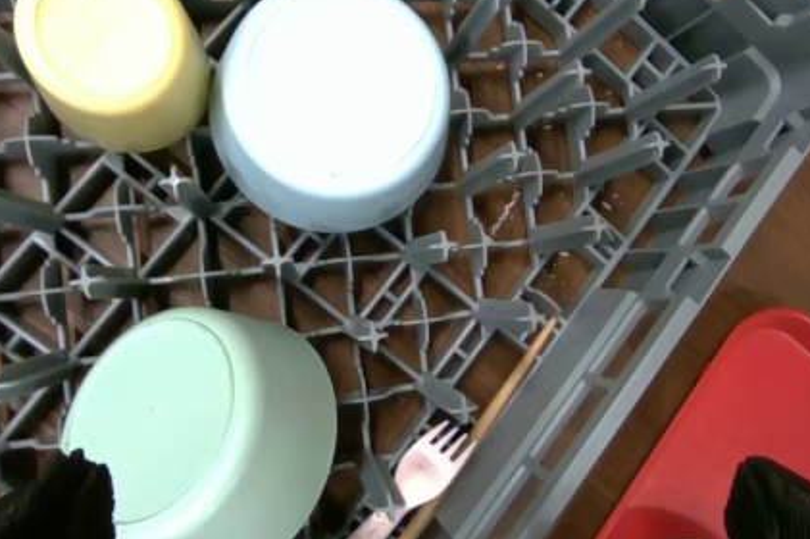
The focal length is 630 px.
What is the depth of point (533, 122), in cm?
37.9
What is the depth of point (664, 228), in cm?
36.8
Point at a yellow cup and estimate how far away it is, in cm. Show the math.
Pixel: (108, 43)
Edge pixels: (38, 90), (184, 11)
Size in the image = √((184 - 38)² + (90 - 11)²) = 166 px
True size ≈ 5.8 cm
Distance from the camera = focal length × true size / size in the image = 630 × 5.8 / 166 = 22.0 cm
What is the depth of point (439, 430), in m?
0.30
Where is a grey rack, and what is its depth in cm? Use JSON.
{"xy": [653, 56], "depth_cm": 38.8}
